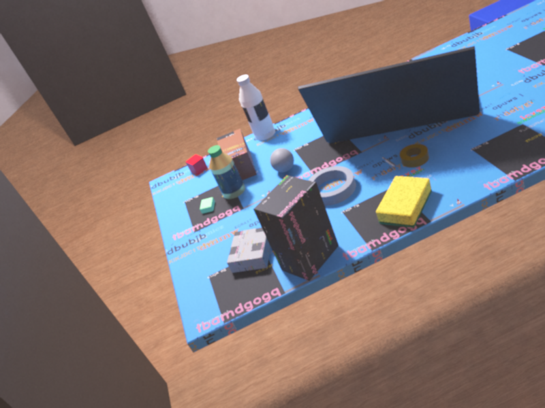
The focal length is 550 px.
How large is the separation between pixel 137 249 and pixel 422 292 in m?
1.35

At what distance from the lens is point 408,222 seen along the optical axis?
1012 millimetres

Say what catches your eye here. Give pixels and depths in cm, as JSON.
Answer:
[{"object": "ball", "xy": [282, 160], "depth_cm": 126.2}, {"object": "box", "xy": [248, 251], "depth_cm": 107.5}]

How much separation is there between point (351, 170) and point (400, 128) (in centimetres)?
16.6

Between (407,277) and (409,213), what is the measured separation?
0.97 meters

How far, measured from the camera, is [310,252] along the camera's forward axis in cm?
98.4

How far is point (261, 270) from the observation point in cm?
106.6

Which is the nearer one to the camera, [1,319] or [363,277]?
[1,319]

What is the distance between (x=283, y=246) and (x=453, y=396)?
2.860 ft

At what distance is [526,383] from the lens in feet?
4.90

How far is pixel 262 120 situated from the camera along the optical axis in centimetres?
141.7

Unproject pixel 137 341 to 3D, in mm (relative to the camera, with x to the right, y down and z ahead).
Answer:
(-517, 530, 2109)

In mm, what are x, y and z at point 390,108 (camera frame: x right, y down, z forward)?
(259, -209, 1202)

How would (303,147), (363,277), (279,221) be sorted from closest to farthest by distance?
(279,221)
(303,147)
(363,277)

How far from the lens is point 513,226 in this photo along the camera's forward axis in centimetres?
193.1

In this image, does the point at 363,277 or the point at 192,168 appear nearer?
the point at 192,168

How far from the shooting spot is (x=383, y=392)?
5.290 ft

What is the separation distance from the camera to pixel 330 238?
40.19 inches
